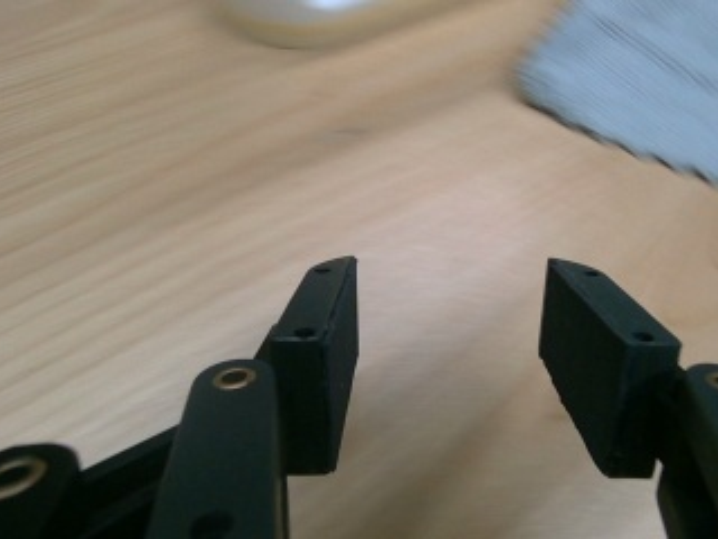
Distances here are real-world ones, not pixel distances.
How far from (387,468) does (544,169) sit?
0.385 feet

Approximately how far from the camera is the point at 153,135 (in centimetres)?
16.1

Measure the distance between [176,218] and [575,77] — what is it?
0.169 m

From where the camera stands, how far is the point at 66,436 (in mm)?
114

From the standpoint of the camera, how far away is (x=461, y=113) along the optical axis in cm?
18.1

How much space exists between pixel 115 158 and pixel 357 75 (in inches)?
3.53

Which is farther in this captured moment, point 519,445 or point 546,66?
point 546,66

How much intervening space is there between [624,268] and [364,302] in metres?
0.089

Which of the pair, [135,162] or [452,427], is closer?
[452,427]

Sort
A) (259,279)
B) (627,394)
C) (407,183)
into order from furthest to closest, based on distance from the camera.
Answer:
(407,183), (259,279), (627,394)

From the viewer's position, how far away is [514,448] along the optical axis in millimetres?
120

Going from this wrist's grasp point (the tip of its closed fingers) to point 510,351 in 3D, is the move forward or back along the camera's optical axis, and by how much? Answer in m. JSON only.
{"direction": "forward", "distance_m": 0.022}

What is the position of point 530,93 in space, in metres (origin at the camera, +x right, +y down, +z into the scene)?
(0.070, -0.072, 0.192)

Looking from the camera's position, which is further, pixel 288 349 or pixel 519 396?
pixel 519 396

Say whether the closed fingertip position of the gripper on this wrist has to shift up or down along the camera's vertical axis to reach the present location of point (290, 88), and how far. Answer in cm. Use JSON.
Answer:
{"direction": "up", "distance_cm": 7.3}

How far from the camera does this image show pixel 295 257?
0.467 feet

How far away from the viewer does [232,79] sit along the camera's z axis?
0.178 m

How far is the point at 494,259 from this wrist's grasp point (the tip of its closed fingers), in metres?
0.044

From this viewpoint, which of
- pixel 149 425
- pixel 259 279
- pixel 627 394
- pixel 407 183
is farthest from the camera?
pixel 407 183

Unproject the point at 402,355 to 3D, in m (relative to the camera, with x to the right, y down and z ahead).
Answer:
(0.012, 0.023, 0.130)

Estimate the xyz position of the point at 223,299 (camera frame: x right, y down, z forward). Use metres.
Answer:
(-0.036, 0.008, 0.134)

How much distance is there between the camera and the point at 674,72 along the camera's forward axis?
0.210 meters

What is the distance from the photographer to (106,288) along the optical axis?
13.2cm

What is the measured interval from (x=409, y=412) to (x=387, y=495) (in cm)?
2.0

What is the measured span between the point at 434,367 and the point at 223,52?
0.140 meters

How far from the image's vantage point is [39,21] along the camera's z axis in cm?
18.5

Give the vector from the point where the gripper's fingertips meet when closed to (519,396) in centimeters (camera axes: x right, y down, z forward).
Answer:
(2.3, 2.7, 1.5)
